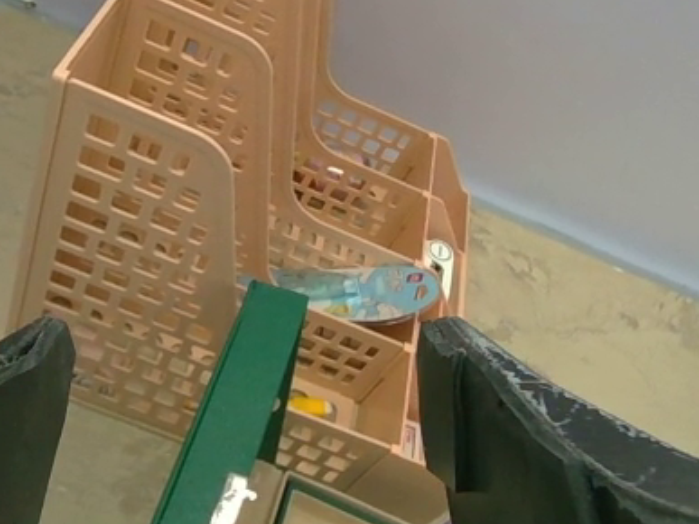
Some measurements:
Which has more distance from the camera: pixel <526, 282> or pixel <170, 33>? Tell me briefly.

Pixel <526, 282>.

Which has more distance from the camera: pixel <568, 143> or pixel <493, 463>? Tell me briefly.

Pixel <568, 143>.

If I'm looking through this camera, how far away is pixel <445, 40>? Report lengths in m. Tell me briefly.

Its depth is about 0.71 m.

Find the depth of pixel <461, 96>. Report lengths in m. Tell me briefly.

Close to 0.75 m.

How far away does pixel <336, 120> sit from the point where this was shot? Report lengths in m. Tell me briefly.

I'd say 0.70 m.

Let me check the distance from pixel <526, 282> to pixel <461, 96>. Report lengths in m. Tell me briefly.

Looks like 0.19 m.

